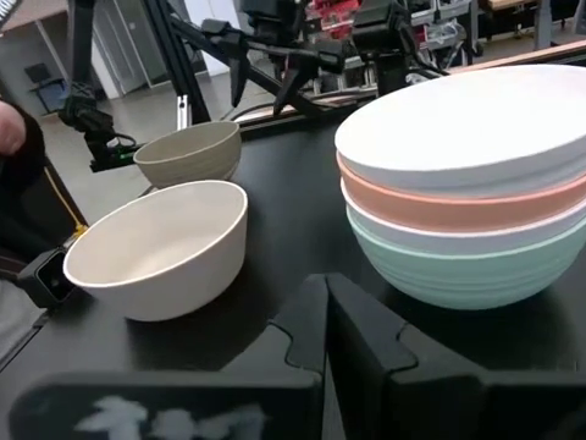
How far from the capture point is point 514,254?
0.191m

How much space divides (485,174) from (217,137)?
1.482 feet

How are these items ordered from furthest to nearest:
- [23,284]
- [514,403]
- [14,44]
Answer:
[14,44], [23,284], [514,403]

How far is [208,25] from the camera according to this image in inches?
19.22

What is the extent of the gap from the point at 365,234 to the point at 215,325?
0.517 ft

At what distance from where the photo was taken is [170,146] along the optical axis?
572 millimetres

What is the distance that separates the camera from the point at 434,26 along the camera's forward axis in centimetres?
173.3

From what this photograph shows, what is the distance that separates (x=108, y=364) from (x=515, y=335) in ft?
0.978

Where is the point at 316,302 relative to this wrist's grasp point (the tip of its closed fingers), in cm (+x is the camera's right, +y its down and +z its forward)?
(-0.4, -0.1, -2.6)

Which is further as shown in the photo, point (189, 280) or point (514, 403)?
point (189, 280)

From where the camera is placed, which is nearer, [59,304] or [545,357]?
[545,357]

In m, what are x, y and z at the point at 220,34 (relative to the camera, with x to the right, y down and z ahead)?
(-0.091, -0.231, 0.489)

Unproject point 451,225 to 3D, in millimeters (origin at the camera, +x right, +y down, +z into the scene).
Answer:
(76, 3, 191)

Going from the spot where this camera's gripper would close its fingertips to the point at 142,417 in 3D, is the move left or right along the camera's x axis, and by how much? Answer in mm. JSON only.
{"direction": "left", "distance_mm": 22}

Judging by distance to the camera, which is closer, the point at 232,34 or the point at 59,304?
the point at 59,304

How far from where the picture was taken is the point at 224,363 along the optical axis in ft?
0.929

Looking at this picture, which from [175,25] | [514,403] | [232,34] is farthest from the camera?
[175,25]

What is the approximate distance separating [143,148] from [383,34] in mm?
395

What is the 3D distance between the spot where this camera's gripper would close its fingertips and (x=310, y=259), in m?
0.256

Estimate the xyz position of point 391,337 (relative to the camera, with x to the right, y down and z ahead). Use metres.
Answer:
(0.017, 0.020, 0.068)

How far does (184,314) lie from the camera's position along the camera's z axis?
0.342m

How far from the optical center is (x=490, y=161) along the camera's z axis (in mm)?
167

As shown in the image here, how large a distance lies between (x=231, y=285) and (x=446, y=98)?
9.22 inches

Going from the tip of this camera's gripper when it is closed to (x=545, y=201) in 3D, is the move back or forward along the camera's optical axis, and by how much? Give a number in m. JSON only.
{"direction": "forward", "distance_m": 0.066}

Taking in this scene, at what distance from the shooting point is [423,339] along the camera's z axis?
0.068 m

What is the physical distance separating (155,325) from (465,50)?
1.961m

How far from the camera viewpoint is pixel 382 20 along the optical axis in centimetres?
59.2
